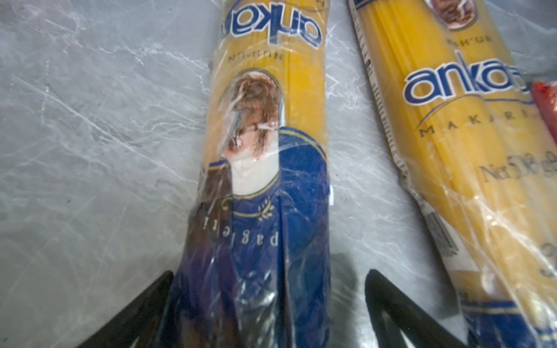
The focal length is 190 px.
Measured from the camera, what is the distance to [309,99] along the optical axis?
0.091m

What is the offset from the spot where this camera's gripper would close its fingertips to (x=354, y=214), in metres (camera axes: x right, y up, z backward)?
(0.048, 0.028, -0.017)

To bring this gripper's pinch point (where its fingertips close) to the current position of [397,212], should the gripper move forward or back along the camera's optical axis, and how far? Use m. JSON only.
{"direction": "forward", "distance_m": 0.019}

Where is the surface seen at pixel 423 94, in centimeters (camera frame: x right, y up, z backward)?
(7.6, 3.6, -9.8)

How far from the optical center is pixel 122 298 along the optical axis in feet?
0.317

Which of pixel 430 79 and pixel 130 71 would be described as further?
pixel 130 71

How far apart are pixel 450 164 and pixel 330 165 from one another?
0.055 m

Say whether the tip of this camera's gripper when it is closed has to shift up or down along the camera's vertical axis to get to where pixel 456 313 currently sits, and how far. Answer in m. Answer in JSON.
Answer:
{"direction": "down", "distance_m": 0.019}

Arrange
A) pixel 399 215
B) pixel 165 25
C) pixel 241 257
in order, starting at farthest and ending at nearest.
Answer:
1. pixel 165 25
2. pixel 399 215
3. pixel 241 257

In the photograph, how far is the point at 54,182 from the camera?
107mm

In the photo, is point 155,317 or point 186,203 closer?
point 155,317

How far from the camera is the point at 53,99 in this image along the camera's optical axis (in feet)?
0.387

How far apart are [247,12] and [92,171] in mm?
117

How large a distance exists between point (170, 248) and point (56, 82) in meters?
0.121

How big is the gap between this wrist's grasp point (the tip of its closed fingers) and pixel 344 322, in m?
0.044

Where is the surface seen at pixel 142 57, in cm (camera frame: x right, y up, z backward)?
(-8.4, 6.9, -12.7)

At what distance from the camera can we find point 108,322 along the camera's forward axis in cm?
6.3

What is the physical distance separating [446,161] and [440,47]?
0.057 meters

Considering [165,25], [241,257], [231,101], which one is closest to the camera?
[241,257]

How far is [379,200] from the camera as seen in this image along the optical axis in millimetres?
114

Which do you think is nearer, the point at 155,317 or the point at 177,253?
the point at 155,317

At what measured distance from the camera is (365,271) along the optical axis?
0.344ft

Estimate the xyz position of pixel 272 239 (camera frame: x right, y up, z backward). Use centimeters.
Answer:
(0.0, -2.2, -6.8)

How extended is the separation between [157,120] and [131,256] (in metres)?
0.072

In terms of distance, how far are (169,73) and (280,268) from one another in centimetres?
12.7

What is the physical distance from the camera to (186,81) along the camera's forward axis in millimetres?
125

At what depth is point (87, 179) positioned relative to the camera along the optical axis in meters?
0.108
